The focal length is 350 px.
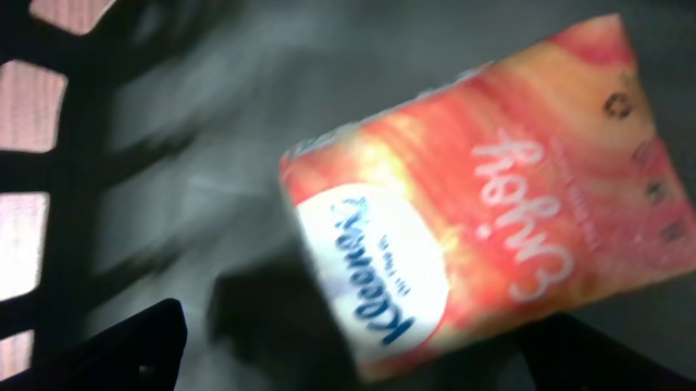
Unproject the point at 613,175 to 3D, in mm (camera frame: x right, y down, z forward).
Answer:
(48, -4, 64)

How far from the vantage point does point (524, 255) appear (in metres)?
0.066

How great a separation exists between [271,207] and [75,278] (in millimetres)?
60

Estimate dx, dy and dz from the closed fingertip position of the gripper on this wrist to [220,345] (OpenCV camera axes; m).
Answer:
(-0.038, 0.012, 0.011)

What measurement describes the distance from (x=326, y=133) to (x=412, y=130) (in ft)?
0.120

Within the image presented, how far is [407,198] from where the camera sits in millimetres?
70

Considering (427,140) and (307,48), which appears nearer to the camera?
(427,140)

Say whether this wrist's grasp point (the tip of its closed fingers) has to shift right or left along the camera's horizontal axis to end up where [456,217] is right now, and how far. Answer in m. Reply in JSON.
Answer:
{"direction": "right", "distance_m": 0.021}

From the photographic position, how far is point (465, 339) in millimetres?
71

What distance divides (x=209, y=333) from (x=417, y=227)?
0.076 meters

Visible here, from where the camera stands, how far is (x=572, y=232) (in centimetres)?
6.5

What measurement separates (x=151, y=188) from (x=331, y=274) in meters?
0.065

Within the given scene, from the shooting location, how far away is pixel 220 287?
0.105 m

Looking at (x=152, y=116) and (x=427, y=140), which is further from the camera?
(x=152, y=116)

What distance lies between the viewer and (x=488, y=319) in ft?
0.226

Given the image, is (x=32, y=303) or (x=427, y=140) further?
(x=32, y=303)

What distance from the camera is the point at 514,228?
0.218 ft

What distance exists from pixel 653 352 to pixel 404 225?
0.084 m

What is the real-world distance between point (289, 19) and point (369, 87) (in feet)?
0.097

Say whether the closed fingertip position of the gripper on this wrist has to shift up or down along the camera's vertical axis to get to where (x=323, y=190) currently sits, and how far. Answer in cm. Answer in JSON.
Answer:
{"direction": "up", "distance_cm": 3.5}

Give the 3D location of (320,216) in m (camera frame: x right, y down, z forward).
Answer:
(-0.006, 0.004, 0.074)

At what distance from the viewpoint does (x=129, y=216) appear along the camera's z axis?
4.10 inches

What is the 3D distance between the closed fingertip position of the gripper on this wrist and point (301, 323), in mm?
16

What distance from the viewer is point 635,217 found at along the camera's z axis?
0.064 metres

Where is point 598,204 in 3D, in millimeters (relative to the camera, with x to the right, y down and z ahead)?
(46, 2, 64)
